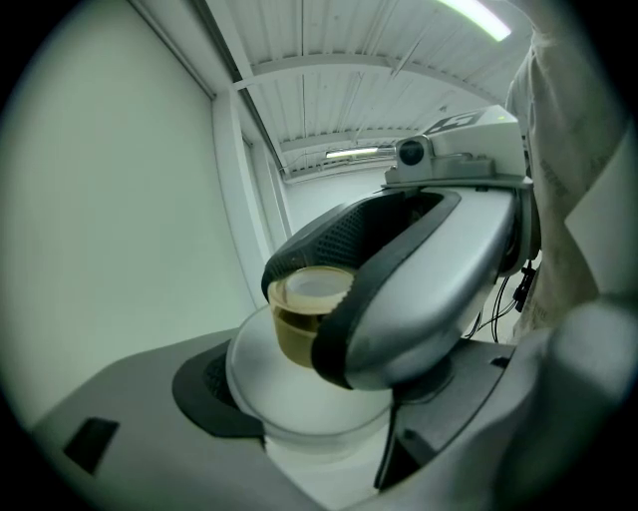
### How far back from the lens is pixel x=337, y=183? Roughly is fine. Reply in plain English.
Roughly 421 cm.

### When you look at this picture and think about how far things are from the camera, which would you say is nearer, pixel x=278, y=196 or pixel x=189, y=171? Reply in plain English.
Closer: pixel x=189, y=171

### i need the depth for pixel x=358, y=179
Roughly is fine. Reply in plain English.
Roughly 426 cm.

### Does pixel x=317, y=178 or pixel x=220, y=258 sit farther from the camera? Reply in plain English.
Pixel x=317, y=178 is further away.

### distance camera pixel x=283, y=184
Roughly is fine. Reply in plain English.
Looks like 366 cm.

